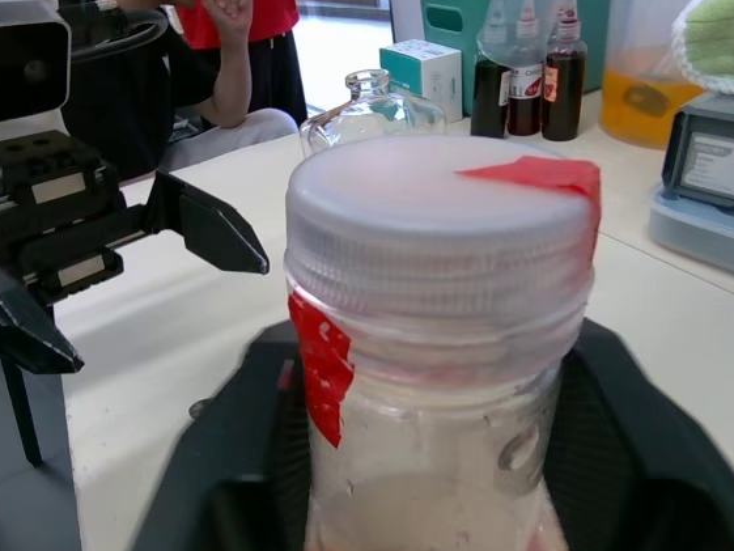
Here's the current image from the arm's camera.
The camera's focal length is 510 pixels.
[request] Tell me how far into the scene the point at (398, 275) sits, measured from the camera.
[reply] 54mm.
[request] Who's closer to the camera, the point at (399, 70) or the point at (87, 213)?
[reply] The point at (87, 213).
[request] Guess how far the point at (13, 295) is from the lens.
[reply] 131mm.
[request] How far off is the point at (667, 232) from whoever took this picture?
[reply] 366mm.
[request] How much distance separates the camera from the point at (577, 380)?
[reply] 67mm.
